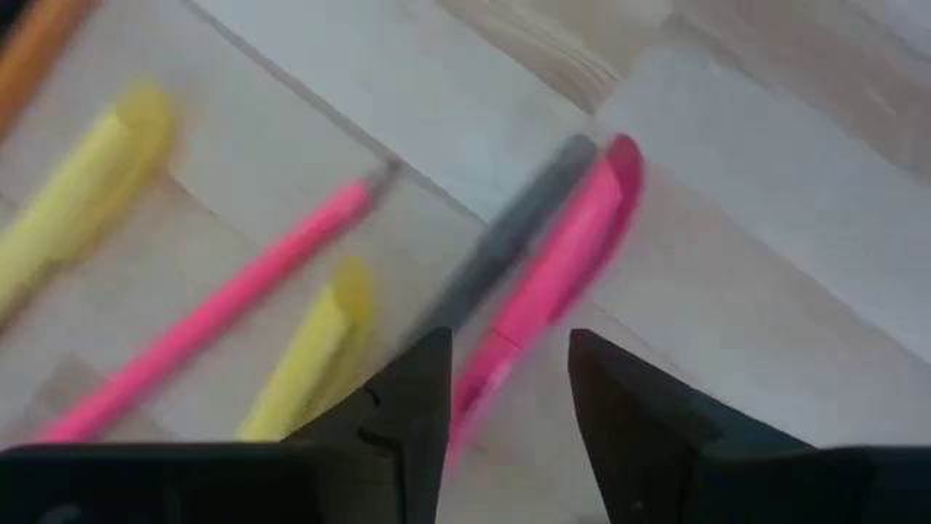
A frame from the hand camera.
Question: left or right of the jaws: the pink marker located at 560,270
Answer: right

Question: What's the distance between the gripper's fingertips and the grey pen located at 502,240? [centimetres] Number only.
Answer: 3.4

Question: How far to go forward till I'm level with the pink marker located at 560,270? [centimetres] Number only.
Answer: 2.1

